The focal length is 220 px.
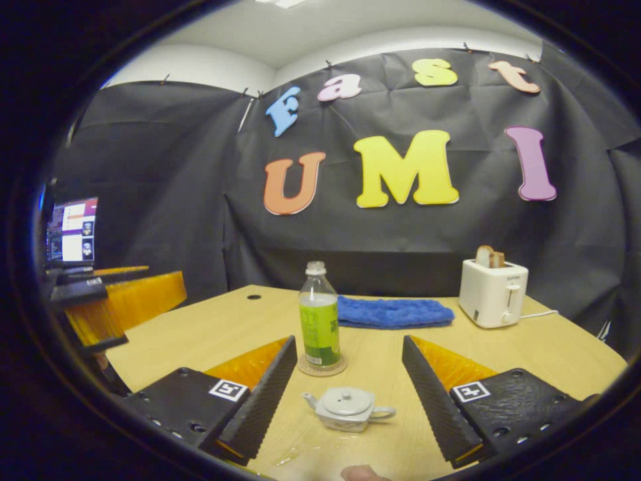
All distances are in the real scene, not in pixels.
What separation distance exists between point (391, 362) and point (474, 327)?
9.32 inches

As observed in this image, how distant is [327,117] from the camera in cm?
81.7

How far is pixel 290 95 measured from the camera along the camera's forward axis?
94.5 cm

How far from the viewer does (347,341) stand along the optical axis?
0.400 metres

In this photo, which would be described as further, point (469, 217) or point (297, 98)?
point (297, 98)

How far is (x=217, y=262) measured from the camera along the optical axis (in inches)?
37.46

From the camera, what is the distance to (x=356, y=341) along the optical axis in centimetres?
39.9

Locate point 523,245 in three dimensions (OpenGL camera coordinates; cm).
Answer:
(59.7, -1.2, -42.7)

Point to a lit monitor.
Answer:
[72, 229]

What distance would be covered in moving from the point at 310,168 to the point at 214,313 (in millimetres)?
693

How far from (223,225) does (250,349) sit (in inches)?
30.90

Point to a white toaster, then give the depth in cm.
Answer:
(491, 292), 32.8 cm

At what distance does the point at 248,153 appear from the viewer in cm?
99.3

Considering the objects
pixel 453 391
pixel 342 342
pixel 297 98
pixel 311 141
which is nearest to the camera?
pixel 453 391

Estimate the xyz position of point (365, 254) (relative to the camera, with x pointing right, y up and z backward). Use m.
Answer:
(0.147, -0.051, -0.688)

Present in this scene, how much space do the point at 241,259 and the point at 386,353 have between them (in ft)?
2.683

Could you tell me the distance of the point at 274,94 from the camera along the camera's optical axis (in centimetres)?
102.1

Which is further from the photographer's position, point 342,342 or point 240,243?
point 240,243

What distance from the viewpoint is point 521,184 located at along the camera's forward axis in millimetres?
402

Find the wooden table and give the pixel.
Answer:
(545, 347)

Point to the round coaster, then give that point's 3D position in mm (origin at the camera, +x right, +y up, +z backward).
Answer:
(322,366), at (-5, -233, -297)
